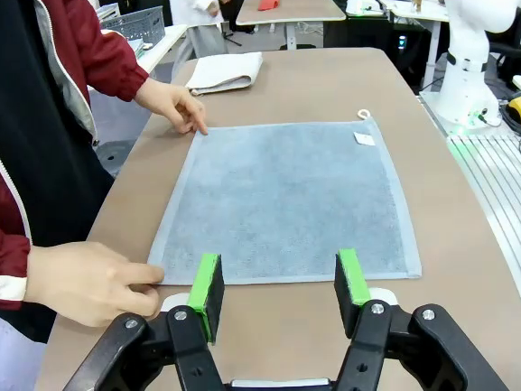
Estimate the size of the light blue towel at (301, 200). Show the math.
Actual size ≈ 35.2 cm
Opposite edges: (167, 206), (404, 197)
Size in the image = √((404 − 167)² + (206 − 197)²) = 237 px
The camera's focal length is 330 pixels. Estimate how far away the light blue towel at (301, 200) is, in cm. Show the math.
Depth = focal length × actual size / size in the image = 330 × 35.2 / 237 = 49.0 cm
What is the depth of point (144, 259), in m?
0.40
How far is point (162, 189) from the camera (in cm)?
50.5
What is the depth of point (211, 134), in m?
0.61
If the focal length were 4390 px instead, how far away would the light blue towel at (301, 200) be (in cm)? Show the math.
Depth = focal length × actual size / size in the image = 4390 × 35.2 / 237 = 652.0 cm
